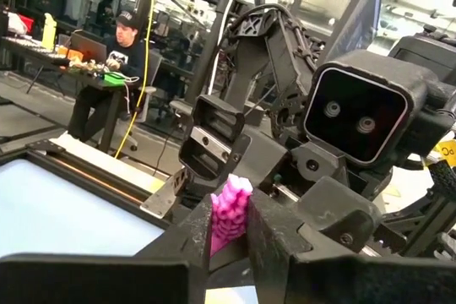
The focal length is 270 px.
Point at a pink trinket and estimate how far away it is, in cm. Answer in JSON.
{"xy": [228, 210], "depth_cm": 9.9}
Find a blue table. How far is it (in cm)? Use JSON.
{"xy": [22, 210], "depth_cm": 45.9}
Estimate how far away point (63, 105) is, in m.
3.246
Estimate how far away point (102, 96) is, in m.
2.338
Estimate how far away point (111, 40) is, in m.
2.374
